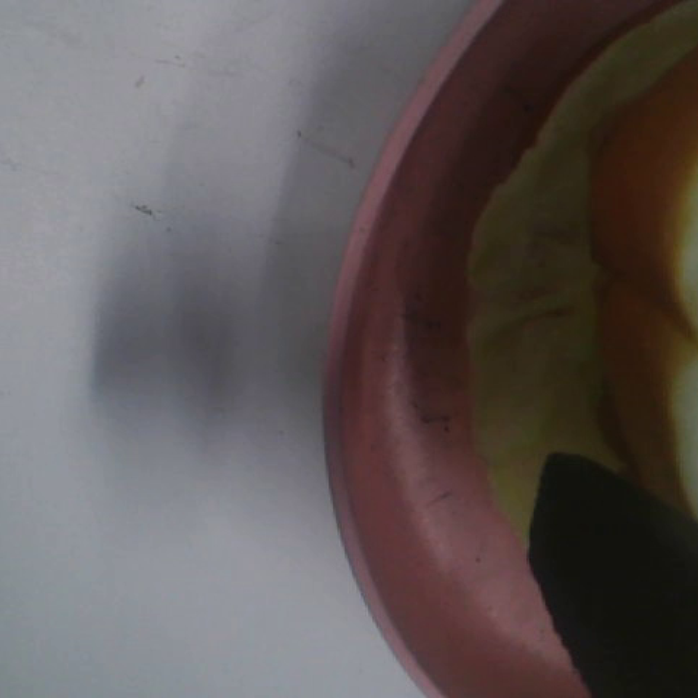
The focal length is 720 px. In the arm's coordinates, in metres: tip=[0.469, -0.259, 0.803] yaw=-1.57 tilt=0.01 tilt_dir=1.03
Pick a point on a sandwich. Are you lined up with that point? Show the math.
Sandwich: at (604, 278)
Where the gripper would land: (252, 382)
Gap right in the picture: about 0.058 m
Gap up in the picture: about 0.036 m
Picture right, in the arm's axes = (cos(yaw), sin(yaw)) = (cos(-1.57), sin(-1.57)) = (0.001, -1.000)
Picture up, in the arm's axes = (-sin(yaw), cos(yaw)) = (1.000, 0.001)
Move = gap right * picture right + gap up * picture up = 0.058 * (0.001, -1.000) + 0.036 * (1.000, 0.001) = (0.036, -0.058) m
Goal = tip + move = (0.469, -0.259) + (0.036, -0.058) = (0.505, -0.317) m
Length of the move = sqrt(0.036^2 + (-0.058)^2) = 0.068 m
Lined up (within 0.02 m)? 0.068 >= 0.02, so no
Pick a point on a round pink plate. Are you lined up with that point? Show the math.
Round pink plate: at (386, 394)
Where the gripper would land: (252, 382)
Gap right in the picture: about 0.028 m
Gap up in the picture: about 0.003 m
Picture right, in the arm's axes = (cos(yaw), sin(yaw)) = (cos(-1.57), sin(-1.57)) = (0.001, -1.000)
Picture up, in the arm's axes = (-sin(yaw), cos(yaw)) = (1.000, 0.001)
Move = gap right * picture right + gap up * picture up = 0.028 * (0.001, -1.000) + 0.003 * (1.000, 0.001) = (0.003, -0.028) m
Goal = tip + move = (0.469, -0.259) + (0.003, -0.028) = (0.472, -0.287) m
Length of the move = sqrt(0.003^2 + (-0.028)^2) = 0.028 m
Lined up (within 0.02 m)? 0.028 >= 0.02, so no
